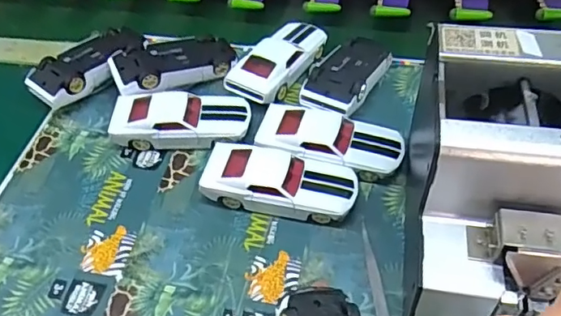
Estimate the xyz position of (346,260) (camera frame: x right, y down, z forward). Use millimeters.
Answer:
(53, 82, 420)

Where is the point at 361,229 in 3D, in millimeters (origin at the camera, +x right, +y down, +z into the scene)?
(67, 59, 437)

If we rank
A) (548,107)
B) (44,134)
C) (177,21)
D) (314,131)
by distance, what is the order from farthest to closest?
(177,21), (44,134), (314,131), (548,107)

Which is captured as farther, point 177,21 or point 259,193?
point 177,21

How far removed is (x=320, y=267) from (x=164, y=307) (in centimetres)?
12.4

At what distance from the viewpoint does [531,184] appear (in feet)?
1.049

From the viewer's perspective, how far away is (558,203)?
1.062 feet

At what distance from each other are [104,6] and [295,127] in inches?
14.94

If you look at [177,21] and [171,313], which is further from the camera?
[177,21]

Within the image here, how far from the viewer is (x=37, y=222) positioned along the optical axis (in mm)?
455

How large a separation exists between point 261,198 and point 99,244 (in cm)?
14.1

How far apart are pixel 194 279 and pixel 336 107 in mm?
196

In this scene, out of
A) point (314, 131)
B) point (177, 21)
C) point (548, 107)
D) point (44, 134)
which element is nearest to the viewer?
point (548, 107)

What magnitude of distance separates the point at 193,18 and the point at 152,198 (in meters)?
0.296

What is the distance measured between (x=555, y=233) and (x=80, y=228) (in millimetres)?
360

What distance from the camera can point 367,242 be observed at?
42.8 centimetres

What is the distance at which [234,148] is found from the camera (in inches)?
18.16

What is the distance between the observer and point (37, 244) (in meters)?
0.442

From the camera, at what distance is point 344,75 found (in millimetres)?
502

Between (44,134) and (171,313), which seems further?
(44,134)

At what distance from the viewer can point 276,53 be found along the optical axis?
1.734 feet

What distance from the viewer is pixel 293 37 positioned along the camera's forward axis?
566 millimetres

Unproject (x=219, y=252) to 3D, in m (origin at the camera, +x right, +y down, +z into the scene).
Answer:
(-0.050, 0.077, 0.431)
